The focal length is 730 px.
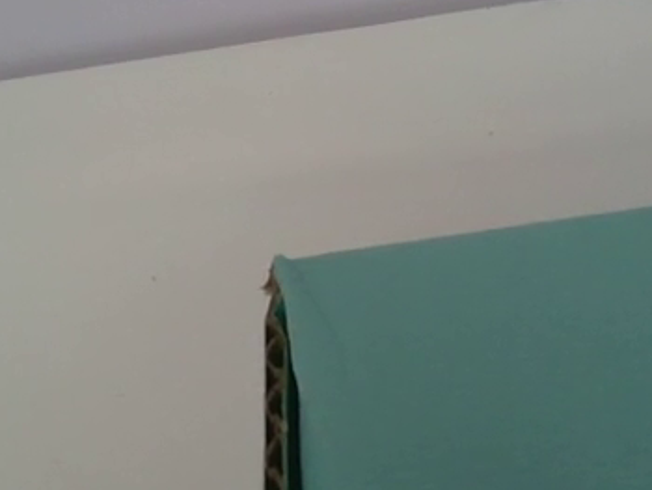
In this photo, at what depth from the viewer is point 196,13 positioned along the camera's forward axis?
1.530 feet

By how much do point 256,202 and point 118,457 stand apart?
15.5 cm

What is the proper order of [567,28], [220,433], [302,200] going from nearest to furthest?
1. [220,433]
2. [302,200]
3. [567,28]

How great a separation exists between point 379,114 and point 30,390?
0.242 m

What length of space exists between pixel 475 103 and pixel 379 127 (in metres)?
0.057

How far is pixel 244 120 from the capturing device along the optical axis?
0.441m

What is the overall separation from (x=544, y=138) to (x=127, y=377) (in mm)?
253

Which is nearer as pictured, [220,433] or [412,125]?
[220,433]

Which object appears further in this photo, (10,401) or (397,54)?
(397,54)

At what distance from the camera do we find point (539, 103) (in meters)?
0.425

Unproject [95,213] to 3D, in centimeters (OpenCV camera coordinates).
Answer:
(-12.9, -1.7, 40.7)

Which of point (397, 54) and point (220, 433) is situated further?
point (397, 54)

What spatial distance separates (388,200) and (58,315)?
181mm

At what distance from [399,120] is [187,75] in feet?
0.466

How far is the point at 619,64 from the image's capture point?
43.7 centimetres

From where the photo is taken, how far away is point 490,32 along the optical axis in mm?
465

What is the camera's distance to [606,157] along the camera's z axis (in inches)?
15.55

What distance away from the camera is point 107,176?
0.424 meters

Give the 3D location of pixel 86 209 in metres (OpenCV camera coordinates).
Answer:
(-0.135, -0.019, 0.410)

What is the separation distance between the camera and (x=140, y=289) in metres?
0.372

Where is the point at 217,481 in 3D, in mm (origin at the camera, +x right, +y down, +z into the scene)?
(-47, 102, 304)

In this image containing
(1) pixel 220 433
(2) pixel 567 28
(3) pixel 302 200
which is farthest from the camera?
(2) pixel 567 28

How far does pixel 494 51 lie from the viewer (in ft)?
1.488
